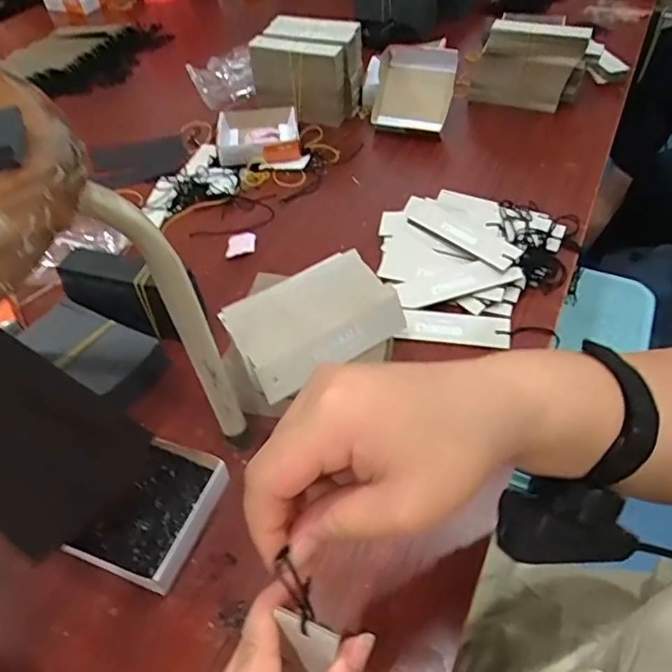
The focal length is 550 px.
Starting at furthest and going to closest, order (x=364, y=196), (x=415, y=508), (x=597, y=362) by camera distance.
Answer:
1. (x=364, y=196)
2. (x=597, y=362)
3. (x=415, y=508)

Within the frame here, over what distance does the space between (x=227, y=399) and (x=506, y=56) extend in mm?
654

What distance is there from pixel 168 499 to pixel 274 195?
1.356ft

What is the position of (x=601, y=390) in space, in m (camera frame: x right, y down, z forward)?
(0.123, 0.025, 0.254)

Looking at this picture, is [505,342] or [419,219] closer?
[505,342]

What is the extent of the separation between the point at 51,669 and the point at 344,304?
1.051 feet

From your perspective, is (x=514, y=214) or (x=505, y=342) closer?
(x=505, y=342)

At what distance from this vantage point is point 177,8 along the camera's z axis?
4.269 feet

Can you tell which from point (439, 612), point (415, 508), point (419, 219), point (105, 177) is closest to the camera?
point (415, 508)

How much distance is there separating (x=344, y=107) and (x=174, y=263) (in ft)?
1.936

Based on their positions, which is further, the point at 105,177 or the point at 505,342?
the point at 105,177

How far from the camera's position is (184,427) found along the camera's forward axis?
1.541 feet

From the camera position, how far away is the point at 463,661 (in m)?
0.477

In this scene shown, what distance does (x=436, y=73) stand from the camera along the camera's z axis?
0.767 metres

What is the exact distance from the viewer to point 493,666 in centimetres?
45.7

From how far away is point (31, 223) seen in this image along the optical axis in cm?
19.2

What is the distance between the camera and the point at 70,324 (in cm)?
51.9

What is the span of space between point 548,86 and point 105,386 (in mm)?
711

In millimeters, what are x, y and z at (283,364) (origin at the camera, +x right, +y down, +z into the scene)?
(-39, 21, 408)

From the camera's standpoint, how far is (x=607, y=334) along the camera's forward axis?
867 mm

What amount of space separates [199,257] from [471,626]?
18.20 inches

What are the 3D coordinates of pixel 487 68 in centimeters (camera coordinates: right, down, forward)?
(22.3, -39.5, 81.0)

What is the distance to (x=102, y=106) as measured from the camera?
0.928 m
